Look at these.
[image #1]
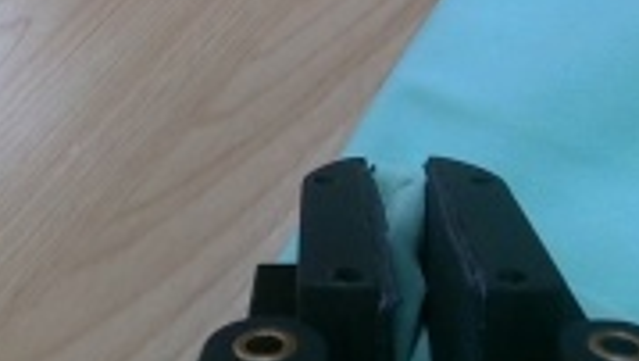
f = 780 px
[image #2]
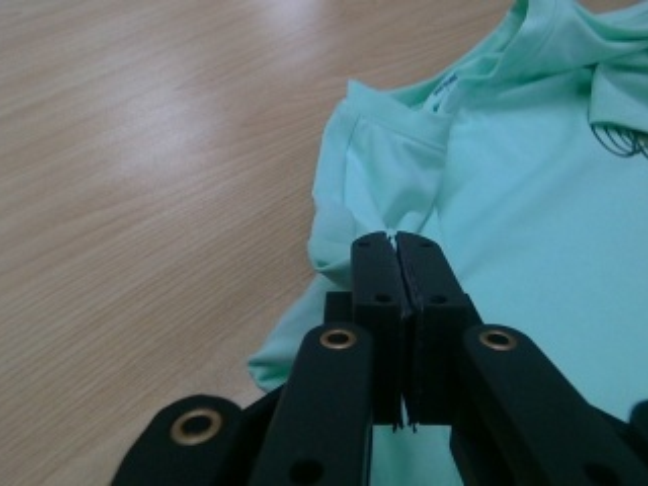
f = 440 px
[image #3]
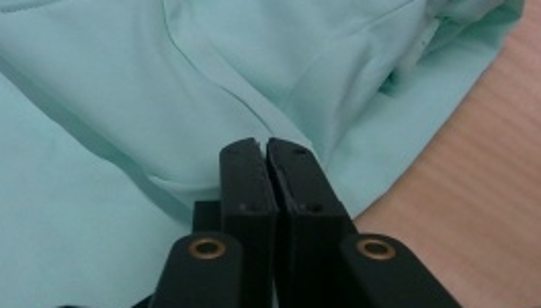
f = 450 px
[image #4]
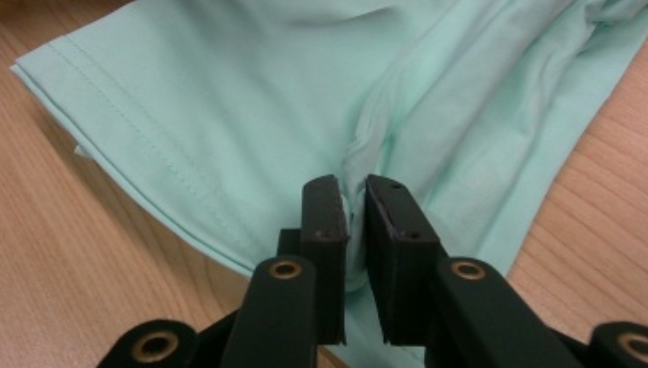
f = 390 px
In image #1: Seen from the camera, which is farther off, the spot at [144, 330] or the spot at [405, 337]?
The spot at [144, 330] is farther.
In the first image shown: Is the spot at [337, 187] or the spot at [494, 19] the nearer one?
The spot at [337, 187].
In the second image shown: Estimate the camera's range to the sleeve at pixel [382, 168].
Its depth is about 180 mm.
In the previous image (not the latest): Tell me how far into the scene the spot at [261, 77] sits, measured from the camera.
Roughly 162 mm.
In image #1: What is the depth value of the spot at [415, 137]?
It's roughly 115 mm from the lens.
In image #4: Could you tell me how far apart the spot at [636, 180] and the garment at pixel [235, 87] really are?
Straight line: 140 mm.
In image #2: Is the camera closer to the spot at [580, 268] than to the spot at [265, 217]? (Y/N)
Y
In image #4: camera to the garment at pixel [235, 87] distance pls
Looks like 137 mm.
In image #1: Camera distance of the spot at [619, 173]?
Approximately 103 mm.
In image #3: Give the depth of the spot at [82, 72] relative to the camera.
The spot at [82, 72] sits about 155 mm away.
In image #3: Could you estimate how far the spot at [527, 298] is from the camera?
Close to 147 mm.
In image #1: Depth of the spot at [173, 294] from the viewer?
Its depth is about 123 mm.
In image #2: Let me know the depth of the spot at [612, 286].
The spot at [612, 286] sits about 153 mm away.
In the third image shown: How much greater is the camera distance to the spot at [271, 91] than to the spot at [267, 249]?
83 mm behind.
